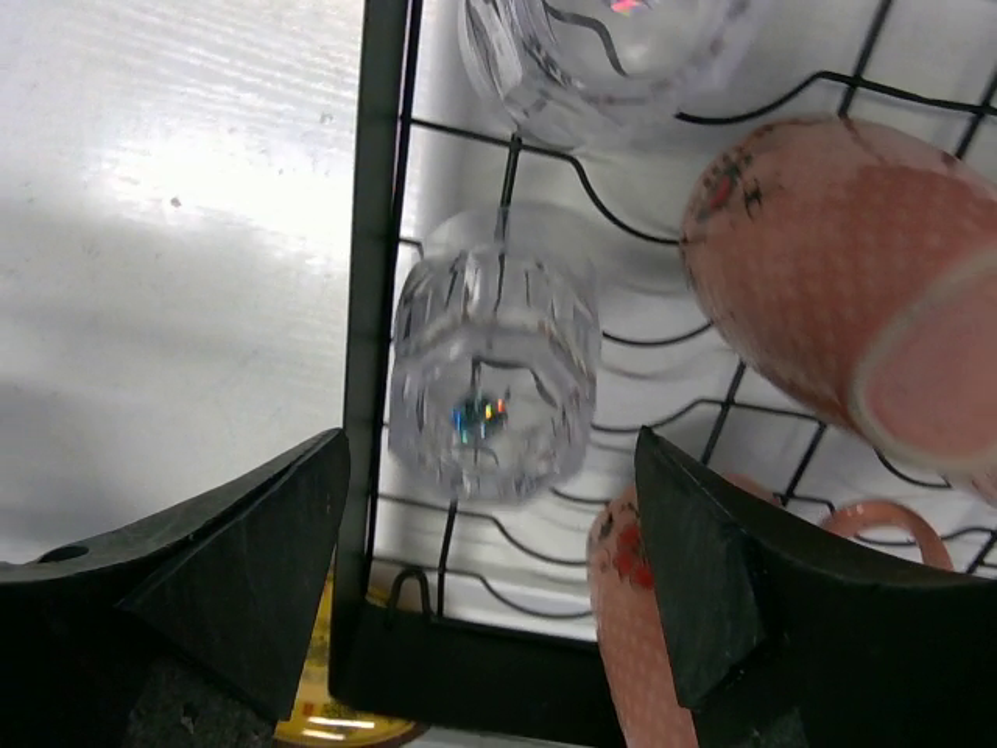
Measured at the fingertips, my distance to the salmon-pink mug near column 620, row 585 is 4 in.
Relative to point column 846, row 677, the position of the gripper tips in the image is higher.
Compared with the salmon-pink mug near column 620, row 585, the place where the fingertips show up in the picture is higher.
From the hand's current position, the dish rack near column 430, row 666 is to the left.
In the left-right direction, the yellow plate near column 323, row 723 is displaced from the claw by 4 in to the left.
